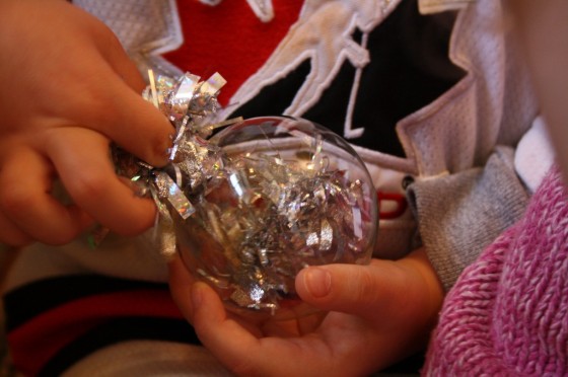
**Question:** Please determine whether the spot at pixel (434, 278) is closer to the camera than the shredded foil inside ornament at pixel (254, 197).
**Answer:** No.

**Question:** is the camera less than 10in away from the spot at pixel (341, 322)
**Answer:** No.

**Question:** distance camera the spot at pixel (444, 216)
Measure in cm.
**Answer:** 38.0cm.

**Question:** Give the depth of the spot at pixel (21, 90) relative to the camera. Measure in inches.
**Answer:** 11.5in.

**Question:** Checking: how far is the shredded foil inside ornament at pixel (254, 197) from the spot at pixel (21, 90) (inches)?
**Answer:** 3.4in.

